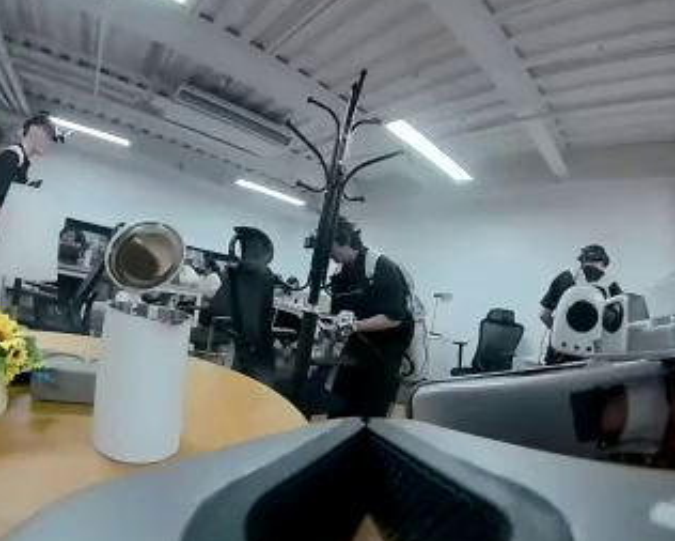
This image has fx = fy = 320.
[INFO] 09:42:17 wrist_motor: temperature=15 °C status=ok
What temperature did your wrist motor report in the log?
My wrist motor reported a temperature of 15 °C.
Distance from the spot at x=137, y=379 to pixel x=246, y=330?
approx 101 cm
In terms of depth, which comes first from the camera: the spot at x=137, y=379 or pixel x=537, y=411?
Pixel x=537, y=411 is closer to the camera.
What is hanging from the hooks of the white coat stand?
The coat stand is black, not white
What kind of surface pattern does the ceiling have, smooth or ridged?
Ridged, like corrugated panels
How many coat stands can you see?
One
